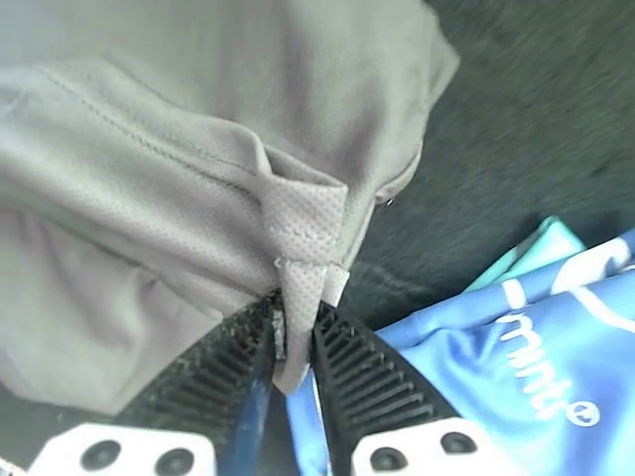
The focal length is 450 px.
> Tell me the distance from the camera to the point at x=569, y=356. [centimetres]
approximately 21.1 cm
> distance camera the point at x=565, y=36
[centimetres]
approximately 19.4 cm
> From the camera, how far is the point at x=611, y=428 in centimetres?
approximately 21.5 cm
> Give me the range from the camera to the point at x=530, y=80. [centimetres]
approximately 19.9 cm
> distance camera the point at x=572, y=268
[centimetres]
approximately 20.9 cm
